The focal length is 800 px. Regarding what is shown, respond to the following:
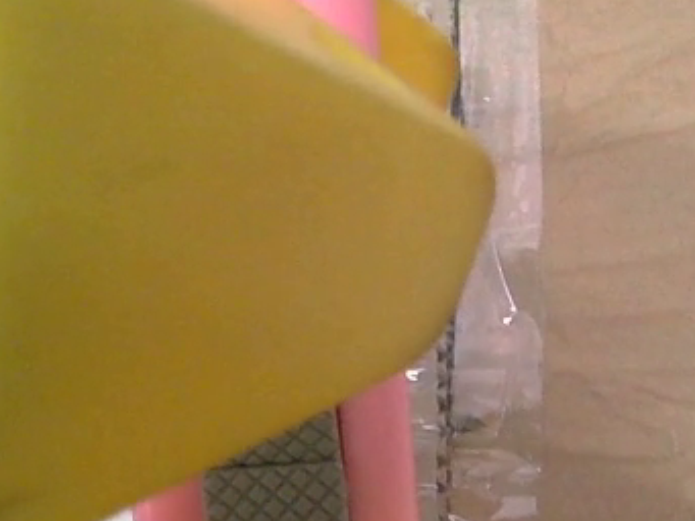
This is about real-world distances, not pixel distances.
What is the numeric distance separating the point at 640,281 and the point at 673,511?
0.166ft

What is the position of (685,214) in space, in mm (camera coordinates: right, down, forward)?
(75, -10, 188)

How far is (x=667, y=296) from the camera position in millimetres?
182

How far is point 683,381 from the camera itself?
173mm

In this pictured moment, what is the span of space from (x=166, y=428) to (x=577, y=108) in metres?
0.186

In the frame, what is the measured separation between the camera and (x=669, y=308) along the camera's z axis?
0.181 meters

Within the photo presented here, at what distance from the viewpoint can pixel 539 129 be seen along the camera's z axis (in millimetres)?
212

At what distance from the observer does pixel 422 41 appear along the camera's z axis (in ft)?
0.305

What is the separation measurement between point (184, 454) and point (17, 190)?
0.020 m

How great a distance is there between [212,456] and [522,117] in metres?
0.183

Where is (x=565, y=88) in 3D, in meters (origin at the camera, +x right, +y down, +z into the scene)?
(0.055, -0.043, 0.214)

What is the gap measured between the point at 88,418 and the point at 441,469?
0.508 feet

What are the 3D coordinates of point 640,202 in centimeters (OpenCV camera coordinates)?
(6.7, -1.3, 19.3)

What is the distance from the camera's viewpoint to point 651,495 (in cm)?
16.6

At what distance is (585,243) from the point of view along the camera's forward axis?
0.639ft

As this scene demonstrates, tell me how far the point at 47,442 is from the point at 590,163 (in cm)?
18.3

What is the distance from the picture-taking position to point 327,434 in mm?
71

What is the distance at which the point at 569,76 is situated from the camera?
215 millimetres
